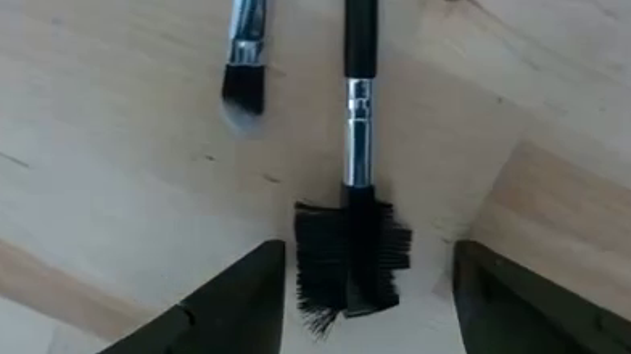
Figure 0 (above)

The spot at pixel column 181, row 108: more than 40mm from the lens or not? Yes.
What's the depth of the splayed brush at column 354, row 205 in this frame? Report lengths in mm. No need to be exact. 95mm.
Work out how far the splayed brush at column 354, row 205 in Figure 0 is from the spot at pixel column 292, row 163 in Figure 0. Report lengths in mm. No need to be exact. 14mm.
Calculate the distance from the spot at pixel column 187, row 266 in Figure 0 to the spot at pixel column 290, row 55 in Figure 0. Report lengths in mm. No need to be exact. 46mm.
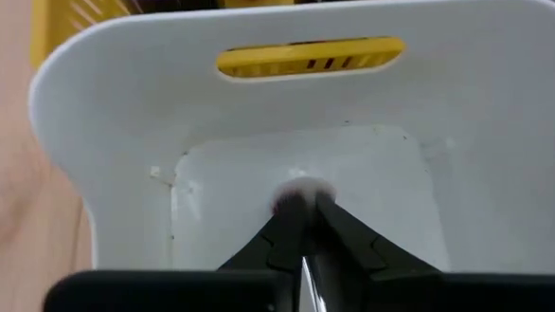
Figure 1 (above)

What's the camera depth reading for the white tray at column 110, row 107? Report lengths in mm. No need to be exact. 88mm.
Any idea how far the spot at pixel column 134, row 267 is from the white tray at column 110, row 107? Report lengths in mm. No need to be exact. 54mm.
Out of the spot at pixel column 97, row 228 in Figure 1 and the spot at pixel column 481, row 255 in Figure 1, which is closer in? The spot at pixel column 97, row 228 in Figure 1.
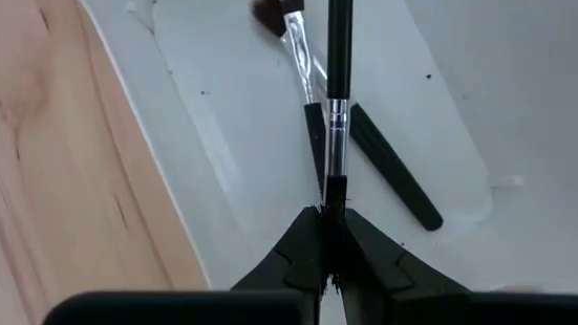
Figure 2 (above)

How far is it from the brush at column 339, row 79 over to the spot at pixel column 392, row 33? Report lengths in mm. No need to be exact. 100mm.
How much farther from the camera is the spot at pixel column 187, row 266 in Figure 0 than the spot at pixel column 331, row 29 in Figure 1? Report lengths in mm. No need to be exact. 20mm.
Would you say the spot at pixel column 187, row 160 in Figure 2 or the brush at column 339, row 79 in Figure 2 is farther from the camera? The spot at pixel column 187, row 160 in Figure 2.
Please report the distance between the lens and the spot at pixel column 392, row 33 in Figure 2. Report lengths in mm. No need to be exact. 171mm.
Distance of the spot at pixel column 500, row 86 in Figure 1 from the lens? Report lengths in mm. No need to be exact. 94mm.
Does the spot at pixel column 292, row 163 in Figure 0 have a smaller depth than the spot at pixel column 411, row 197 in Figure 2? Yes.
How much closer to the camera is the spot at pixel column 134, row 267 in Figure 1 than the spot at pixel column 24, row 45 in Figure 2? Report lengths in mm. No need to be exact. 79mm.
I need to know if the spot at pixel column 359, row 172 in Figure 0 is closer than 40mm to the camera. No.
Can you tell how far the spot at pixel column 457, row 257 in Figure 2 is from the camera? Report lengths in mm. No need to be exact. 160mm.
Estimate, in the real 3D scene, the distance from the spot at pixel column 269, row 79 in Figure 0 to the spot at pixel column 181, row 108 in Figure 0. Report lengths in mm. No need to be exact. 17mm.
